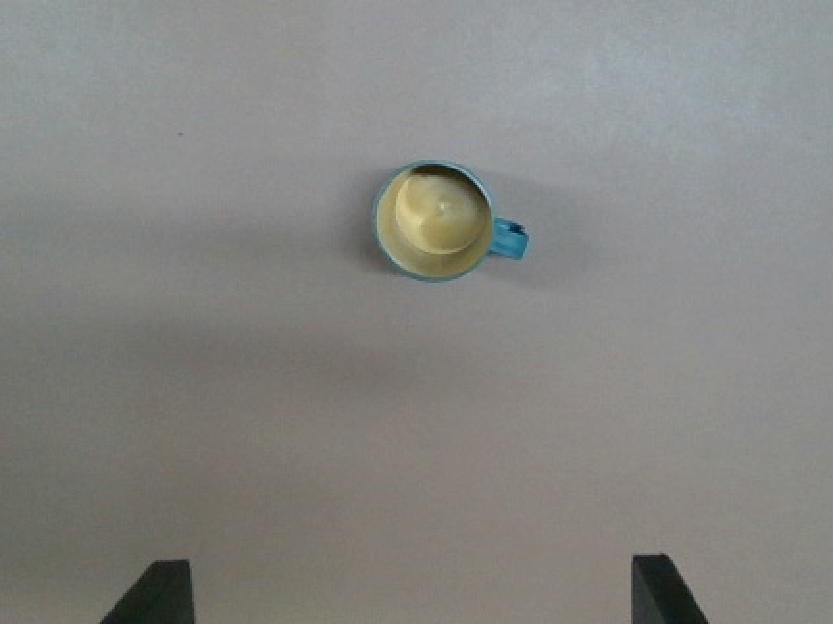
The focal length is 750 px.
1. From the camera's view, is it false that the handle is to the left of the gripper?
Yes.
2. Relative to the handle, does the gripper go toward or away from it when sliding slightly right in the camera's view?
Toward.
